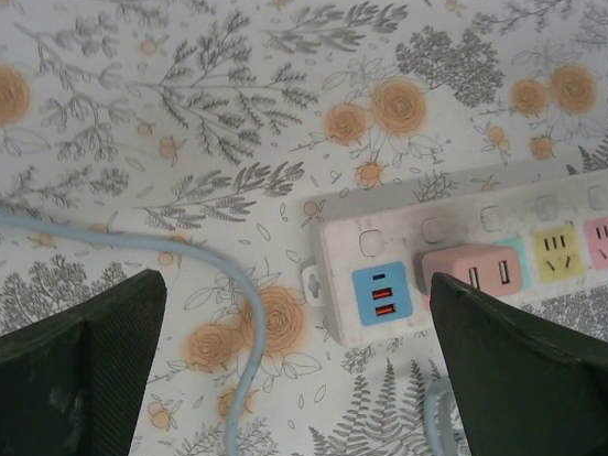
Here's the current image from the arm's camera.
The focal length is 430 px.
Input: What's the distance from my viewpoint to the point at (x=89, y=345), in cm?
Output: approximately 9.5 cm
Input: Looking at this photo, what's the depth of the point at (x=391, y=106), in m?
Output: approximately 0.308 m
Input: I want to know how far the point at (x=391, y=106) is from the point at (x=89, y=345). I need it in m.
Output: approximately 0.265 m
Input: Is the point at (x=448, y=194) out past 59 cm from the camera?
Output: no
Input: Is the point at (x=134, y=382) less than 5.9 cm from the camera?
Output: no
